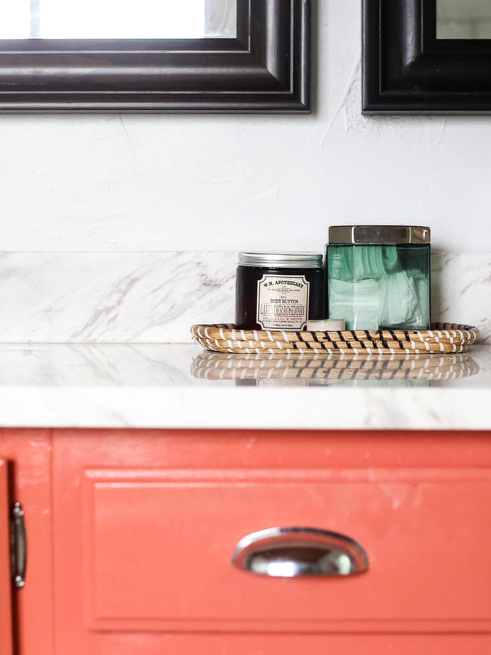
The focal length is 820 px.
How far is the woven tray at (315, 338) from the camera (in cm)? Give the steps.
Edge pixels: (192, 338), (477, 338)
True size: about 31.7 cm
Apparent size = 477 - 192 = 285 px
Depth = focal length * true size / apparent size = 820 * 31.7 / 285 = 91.2 cm
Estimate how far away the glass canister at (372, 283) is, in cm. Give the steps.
Edge pixels: (326, 275), (430, 275)
True size: about 12.3 cm
Apparent size = 430 - 326 = 104 px
Depth = focal length * true size / apparent size = 820 * 12.3 / 104 = 97.0 cm
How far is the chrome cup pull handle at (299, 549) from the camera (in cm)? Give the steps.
Edge pixels: (232, 558), (366, 553)
True size: about 10.4 cm
Apparent size = sqrt((366 - 232)^2 + (558 - 553)^2) = 134 px
Depth = focal length * true size / apparent size = 820 * 10.4 / 134 = 63.6 cm
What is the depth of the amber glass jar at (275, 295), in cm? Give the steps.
Edge pixels: (235, 292), (327, 292)
True size: about 10.7 cm
Apparent size = 327 - 235 = 92 px
Depth = focal length * true size / apparent size = 820 * 10.7 / 92 = 95.4 cm
